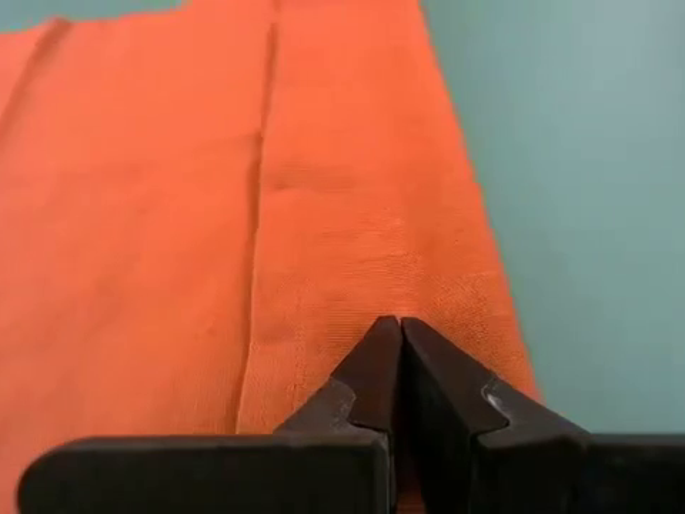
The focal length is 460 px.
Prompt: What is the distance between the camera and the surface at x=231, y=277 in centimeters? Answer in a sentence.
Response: The camera is 14.0 cm from the surface at x=231, y=277.

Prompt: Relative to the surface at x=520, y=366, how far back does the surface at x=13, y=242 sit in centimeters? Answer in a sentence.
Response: I'd say 4.8 cm.

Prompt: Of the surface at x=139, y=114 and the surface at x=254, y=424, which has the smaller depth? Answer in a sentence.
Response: It's the surface at x=254, y=424.

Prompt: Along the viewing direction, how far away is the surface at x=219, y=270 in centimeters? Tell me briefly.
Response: Around 14.2 cm.

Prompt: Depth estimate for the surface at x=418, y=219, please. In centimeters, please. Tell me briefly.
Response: Roughly 13.8 cm.

